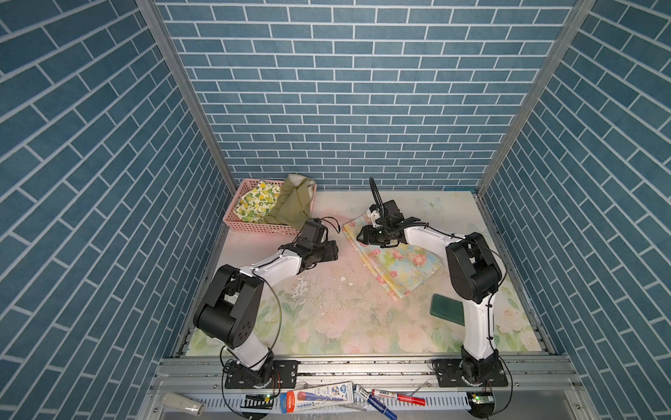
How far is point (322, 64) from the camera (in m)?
0.841
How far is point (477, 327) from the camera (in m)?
0.606
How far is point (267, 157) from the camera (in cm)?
112.8
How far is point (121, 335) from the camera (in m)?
0.638
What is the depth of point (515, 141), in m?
1.032
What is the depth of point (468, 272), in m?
0.550
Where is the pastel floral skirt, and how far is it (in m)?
(402, 267), 0.966 m
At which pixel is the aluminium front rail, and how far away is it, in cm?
(549, 390), 77.6 cm
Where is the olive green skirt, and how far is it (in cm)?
(293, 206), 107.5 cm
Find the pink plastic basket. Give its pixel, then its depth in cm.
(273, 206), 114.9 cm
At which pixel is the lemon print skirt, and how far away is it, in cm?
(250, 202), 114.3 cm
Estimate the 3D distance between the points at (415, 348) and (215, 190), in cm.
99.0
